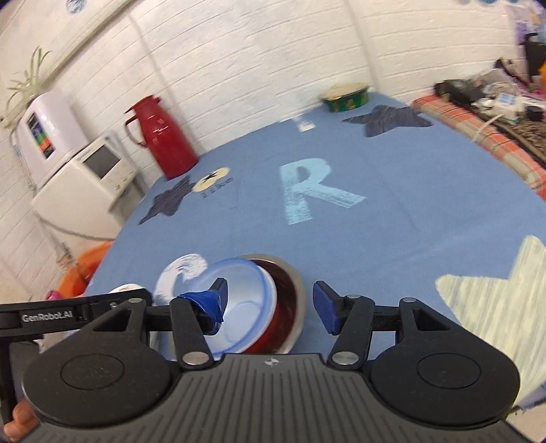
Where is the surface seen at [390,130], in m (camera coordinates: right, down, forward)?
(0.248, -0.193, 0.470)

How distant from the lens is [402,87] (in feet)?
2.416

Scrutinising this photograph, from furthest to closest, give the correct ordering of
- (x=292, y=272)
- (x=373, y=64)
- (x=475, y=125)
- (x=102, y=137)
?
(x=102, y=137) > (x=373, y=64) > (x=475, y=125) > (x=292, y=272)

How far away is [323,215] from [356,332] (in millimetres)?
288

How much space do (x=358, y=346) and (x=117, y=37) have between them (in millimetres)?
1046

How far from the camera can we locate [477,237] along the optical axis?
0.214 meters

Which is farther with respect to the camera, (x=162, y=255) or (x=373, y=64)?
(x=373, y=64)

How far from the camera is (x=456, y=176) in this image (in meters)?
0.293

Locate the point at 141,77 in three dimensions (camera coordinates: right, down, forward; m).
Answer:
(-0.464, -0.512, 0.705)

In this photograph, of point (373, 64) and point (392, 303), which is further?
point (373, 64)

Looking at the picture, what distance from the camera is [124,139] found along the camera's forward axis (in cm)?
83.7

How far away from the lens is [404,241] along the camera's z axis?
260 millimetres

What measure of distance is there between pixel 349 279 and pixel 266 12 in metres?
0.805

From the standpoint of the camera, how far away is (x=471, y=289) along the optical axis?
180 millimetres

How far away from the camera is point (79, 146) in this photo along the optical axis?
2.277ft

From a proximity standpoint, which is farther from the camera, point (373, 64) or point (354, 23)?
point (373, 64)

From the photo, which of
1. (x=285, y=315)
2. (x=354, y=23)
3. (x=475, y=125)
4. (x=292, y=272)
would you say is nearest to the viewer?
(x=285, y=315)

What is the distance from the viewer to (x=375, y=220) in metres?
0.303

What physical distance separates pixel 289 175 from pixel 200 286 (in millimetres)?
297

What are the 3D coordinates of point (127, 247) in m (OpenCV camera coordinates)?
(-0.354, 0.063, 0.547)

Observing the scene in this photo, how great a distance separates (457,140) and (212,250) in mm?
471

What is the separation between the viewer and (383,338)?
18.7 centimetres

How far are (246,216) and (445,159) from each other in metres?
0.345
